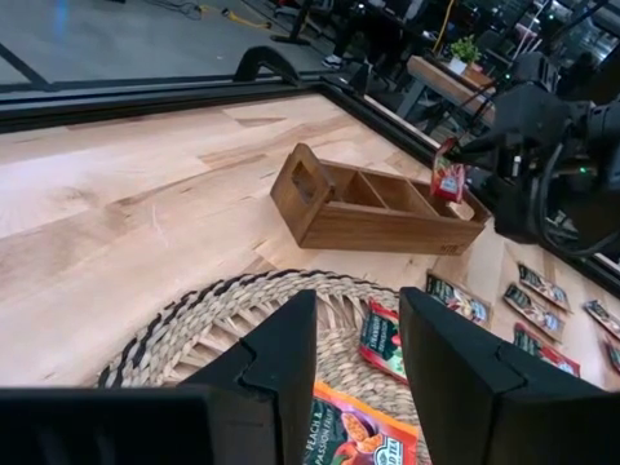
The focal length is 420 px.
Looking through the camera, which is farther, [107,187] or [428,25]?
[428,25]

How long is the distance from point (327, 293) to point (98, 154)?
21.6cm

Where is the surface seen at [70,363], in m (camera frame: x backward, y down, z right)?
(-0.209, 0.065, -0.119)

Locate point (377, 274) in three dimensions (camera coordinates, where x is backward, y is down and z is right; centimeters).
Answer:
(-39.5, 4.0, 6.4)

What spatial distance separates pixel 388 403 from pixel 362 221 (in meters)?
0.169

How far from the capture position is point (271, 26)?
4.784 m

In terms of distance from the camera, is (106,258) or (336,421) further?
(106,258)

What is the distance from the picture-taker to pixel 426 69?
190.6 centimetres

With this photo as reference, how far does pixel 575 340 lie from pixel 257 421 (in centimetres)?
54.4

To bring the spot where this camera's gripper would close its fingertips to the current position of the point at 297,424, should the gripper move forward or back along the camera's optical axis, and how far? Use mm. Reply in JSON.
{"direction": "back", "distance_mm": 33}

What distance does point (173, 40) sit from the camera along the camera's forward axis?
315.9 cm

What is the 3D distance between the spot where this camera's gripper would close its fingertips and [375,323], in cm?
22.0

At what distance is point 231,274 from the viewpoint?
0.307 meters

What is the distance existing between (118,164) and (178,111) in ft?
0.474

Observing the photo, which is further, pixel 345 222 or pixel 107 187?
pixel 345 222

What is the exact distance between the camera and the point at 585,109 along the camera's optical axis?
33.8 centimetres

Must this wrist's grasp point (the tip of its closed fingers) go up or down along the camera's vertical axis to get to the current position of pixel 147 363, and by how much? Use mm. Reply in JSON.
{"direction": "down", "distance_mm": 49}

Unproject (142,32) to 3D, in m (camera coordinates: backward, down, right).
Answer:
(-2.989, -1.410, -1.180)

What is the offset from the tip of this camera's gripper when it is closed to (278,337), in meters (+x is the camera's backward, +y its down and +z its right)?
(0.033, -0.001, -0.019)

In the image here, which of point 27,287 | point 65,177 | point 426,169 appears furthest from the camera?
point 426,169

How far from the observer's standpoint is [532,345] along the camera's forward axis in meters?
0.421

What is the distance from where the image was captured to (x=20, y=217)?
0.861 ft

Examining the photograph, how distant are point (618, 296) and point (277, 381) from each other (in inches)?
31.33

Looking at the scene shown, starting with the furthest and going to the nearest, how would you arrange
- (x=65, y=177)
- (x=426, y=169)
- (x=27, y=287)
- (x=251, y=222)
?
(x=426, y=169)
(x=251, y=222)
(x=65, y=177)
(x=27, y=287)

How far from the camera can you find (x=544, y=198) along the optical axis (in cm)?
34.7

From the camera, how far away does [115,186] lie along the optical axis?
324 mm

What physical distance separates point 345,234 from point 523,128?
0.175 m
